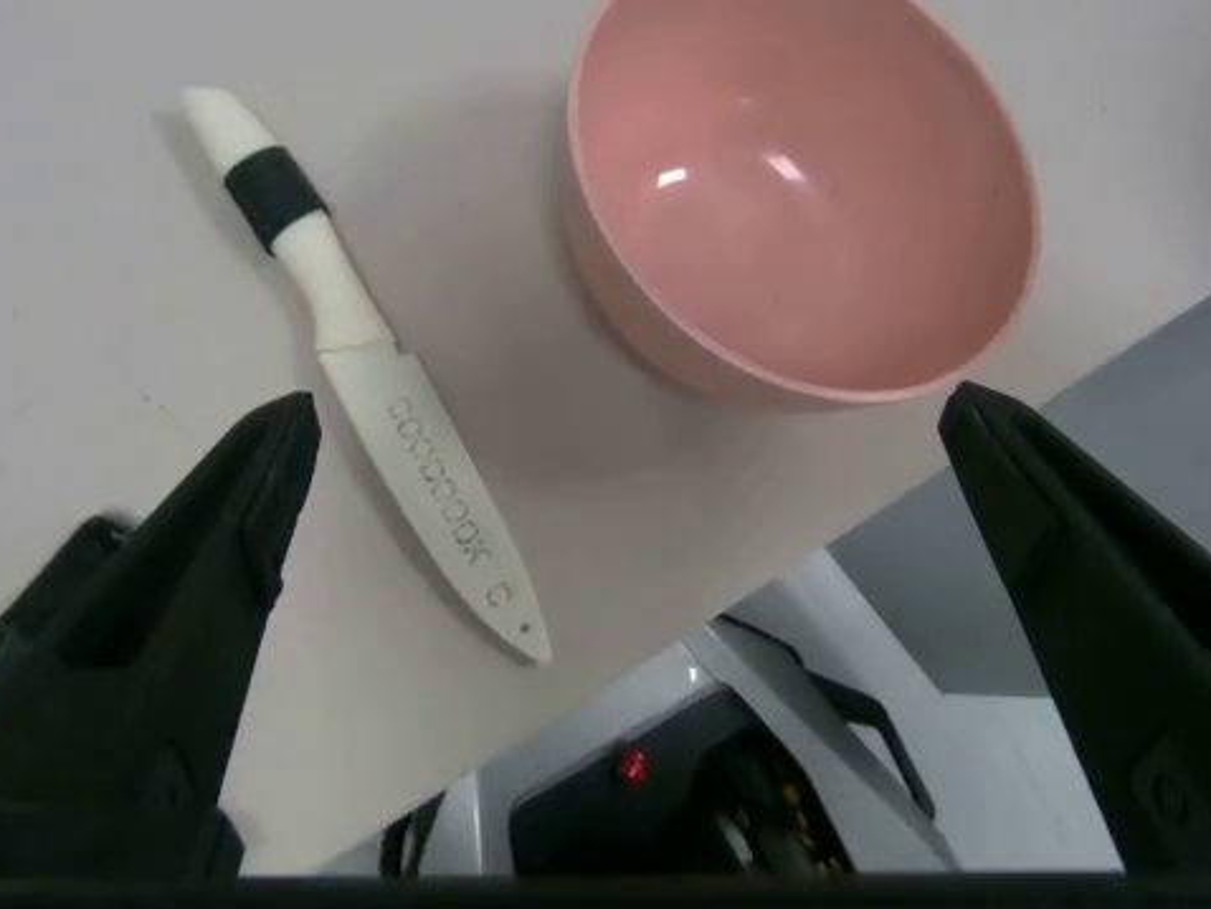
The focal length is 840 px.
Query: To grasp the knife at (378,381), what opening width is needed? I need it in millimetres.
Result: I'd put it at 27 mm.
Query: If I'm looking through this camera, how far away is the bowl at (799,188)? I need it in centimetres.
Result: The camera is 30.7 cm from the bowl at (799,188).
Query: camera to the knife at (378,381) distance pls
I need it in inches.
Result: The camera is 10.4 in from the knife at (378,381).
